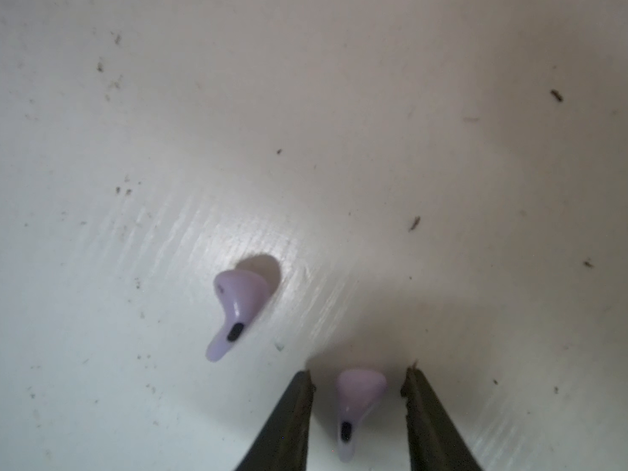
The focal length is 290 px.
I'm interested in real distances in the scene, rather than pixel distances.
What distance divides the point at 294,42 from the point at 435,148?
0.050m

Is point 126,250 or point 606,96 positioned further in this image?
point 126,250

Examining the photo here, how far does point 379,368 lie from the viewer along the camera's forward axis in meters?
0.096

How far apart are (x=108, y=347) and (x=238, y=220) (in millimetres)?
61

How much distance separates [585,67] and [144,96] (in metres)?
0.129

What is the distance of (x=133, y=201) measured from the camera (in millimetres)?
99

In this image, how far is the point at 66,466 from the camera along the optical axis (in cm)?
12.1

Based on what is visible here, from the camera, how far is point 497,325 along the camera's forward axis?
0.086 m

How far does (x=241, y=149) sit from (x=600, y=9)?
0.109 meters

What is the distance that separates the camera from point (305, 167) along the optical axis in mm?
88

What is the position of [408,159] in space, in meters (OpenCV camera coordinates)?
(0.029, -0.021, 0.082)

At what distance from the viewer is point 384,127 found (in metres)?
0.082

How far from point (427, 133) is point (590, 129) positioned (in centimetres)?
4.7

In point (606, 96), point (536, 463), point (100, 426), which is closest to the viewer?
point (606, 96)

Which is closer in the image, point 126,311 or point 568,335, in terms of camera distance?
point 568,335

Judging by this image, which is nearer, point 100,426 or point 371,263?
point 371,263

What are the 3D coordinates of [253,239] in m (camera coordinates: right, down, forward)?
(-0.018, 0.001, 0.095)

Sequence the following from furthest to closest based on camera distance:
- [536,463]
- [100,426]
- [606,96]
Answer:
1. [100,426]
2. [536,463]
3. [606,96]

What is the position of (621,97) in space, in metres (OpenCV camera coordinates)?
(0.088, -0.037, 0.068)

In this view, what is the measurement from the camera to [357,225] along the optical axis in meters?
0.089

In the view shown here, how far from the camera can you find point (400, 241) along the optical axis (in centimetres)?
8.7

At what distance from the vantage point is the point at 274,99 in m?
0.086
